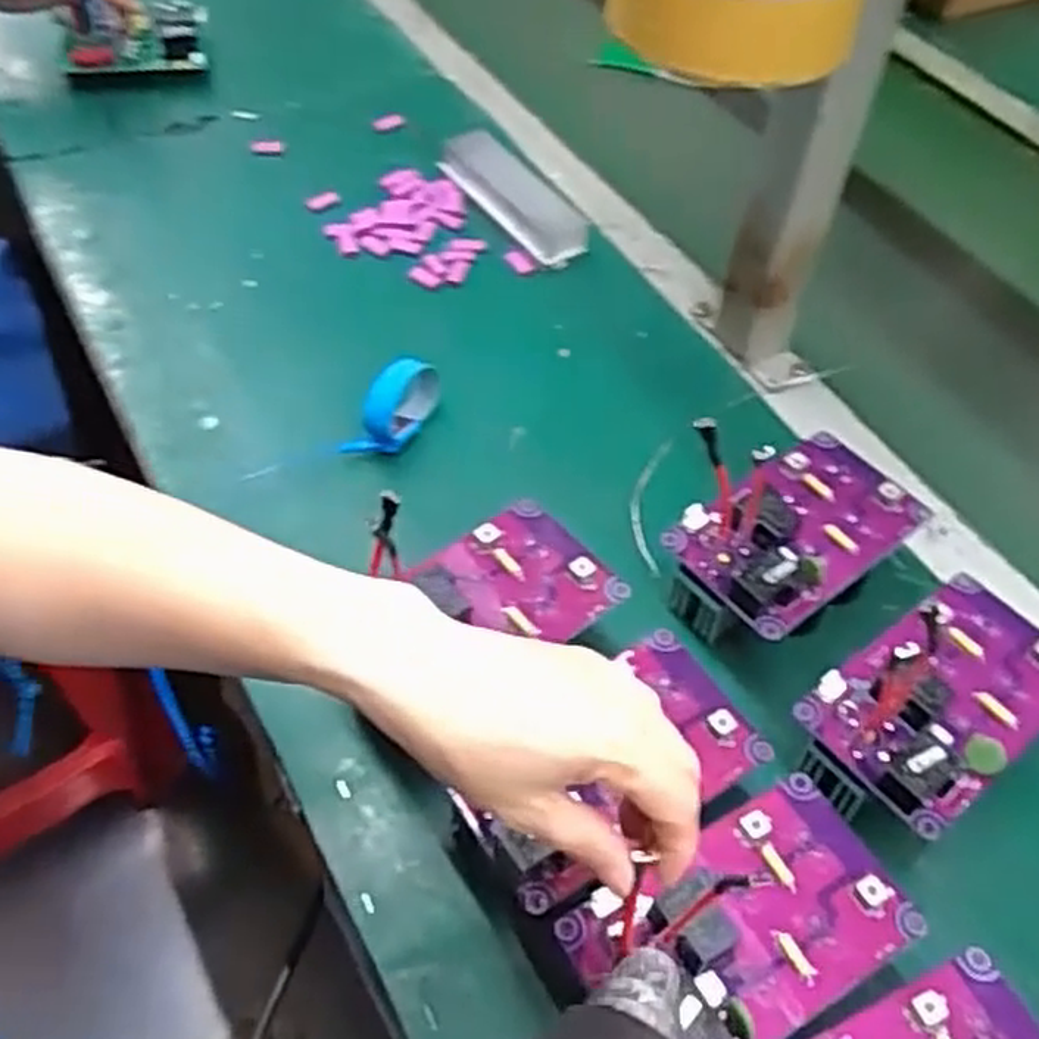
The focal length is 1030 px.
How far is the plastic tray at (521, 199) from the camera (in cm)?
82.5
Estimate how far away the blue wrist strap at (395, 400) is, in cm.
65.8
